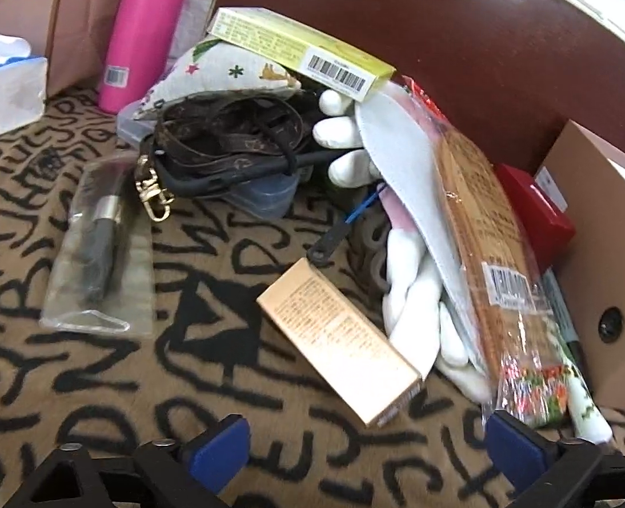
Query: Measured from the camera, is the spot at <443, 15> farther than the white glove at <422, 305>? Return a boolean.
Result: True
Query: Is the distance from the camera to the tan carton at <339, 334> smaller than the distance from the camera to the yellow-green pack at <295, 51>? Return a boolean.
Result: True
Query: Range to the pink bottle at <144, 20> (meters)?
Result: 0.341
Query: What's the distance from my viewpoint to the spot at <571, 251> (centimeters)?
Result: 31.4
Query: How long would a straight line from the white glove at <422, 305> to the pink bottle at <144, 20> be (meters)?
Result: 0.358
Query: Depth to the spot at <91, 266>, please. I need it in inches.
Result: 7.7
